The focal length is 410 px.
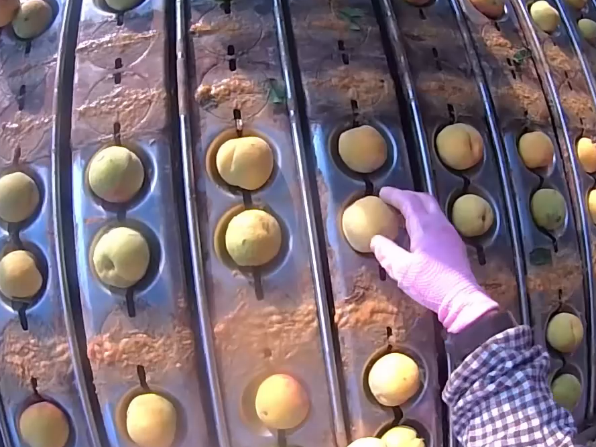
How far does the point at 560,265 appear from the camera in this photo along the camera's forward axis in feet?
1.669

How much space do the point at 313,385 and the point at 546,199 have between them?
408 mm

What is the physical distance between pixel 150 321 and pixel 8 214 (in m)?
0.215

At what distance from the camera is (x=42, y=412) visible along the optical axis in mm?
355

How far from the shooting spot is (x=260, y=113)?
47.5 cm

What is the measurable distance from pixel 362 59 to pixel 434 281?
1.008 ft

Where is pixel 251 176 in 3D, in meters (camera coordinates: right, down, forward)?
(-0.051, -0.053, 0.456)

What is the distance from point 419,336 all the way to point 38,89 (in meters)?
0.564

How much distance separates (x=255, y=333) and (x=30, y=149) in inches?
13.83

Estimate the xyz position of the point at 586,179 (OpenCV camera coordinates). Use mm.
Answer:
(471, -90, 556)

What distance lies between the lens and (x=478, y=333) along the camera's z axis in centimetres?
33.7

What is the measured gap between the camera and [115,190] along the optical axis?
41.1 centimetres

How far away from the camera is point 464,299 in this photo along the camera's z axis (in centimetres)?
34.6

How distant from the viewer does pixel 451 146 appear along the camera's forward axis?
1.621 ft

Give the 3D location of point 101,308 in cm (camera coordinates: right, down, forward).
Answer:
(-21.4, 8.7, 40.5)

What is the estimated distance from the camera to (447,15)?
0.551 m

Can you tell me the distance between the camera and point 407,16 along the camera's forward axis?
540 mm
